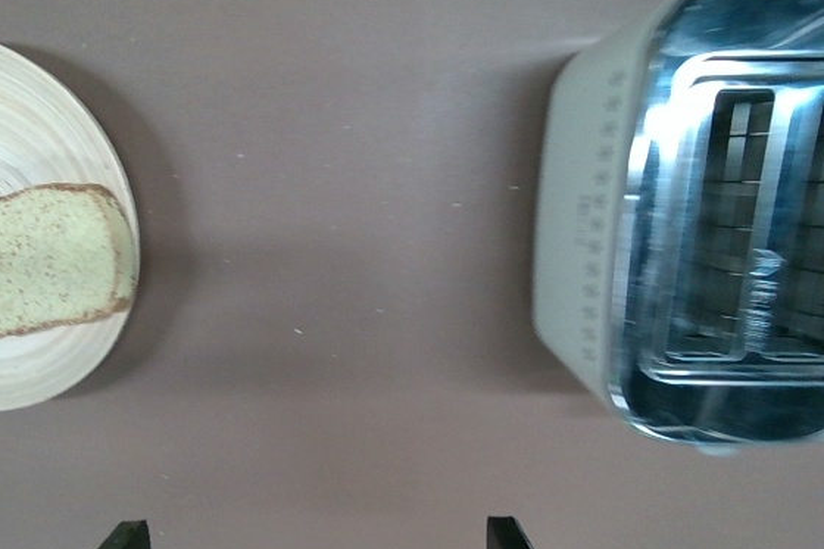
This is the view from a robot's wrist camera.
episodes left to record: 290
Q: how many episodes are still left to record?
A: 290 episodes
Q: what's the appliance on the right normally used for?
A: toasting bread
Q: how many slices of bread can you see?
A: one
Q: How far does the hand have to reach forward to get level with the toaster located at (684, 217) (centimeters)?
A: About 13.9cm, forward only.
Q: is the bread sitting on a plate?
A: yes, it is
